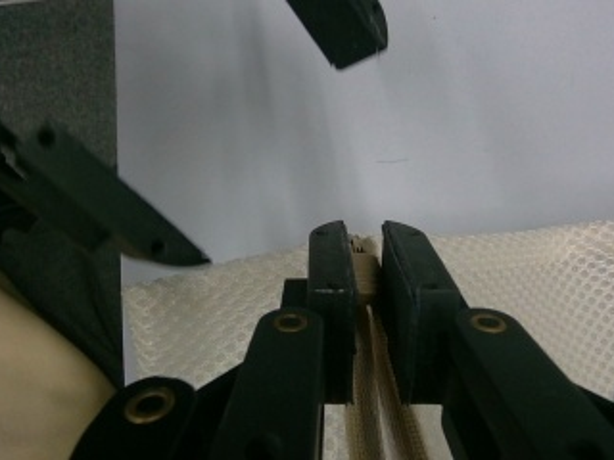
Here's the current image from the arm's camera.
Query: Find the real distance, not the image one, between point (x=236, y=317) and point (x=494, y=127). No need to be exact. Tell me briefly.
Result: Straight line: 5 inches.
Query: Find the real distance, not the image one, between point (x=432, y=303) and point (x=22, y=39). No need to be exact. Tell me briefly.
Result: Straight line: 47 inches.
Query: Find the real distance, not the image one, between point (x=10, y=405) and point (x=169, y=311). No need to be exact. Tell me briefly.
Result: Straight line: 5 inches.
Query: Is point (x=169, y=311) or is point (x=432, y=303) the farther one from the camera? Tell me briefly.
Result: Point (x=169, y=311) is further.
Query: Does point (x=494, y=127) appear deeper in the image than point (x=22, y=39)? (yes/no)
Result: No.
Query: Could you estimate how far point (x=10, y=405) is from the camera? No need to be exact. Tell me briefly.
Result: Maybe 8 inches.
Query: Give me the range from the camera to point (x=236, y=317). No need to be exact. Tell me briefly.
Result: Looks like 6 inches.
